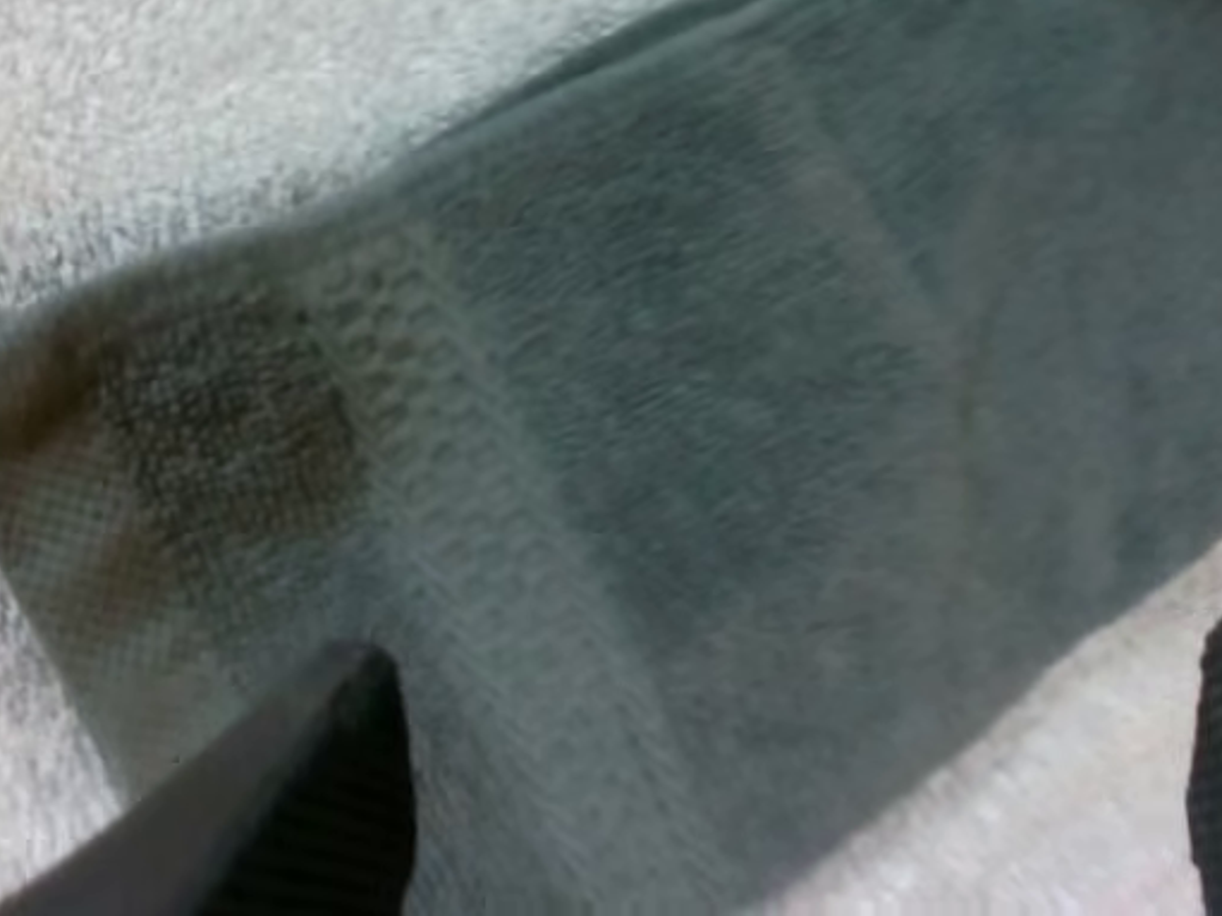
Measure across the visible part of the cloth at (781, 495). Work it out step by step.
Actual size: about 14.0 cm
Edge pixels: (574, 63), (918, 778)
Size in the image = sqrt((918 - 574)^2 + (778 - 63)^2) = 793 px
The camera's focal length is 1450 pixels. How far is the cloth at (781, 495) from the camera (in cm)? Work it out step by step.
Depth = focal length * actual size / size in the image = 1450 * 14.0 / 793 = 25.6 cm
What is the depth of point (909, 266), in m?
0.267
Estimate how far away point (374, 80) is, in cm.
21.4
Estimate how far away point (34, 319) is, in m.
0.189
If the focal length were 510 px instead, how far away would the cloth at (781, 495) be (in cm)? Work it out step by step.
Depth = focal length * actual size / size in the image = 510 * 14.0 / 793 = 9.0 cm
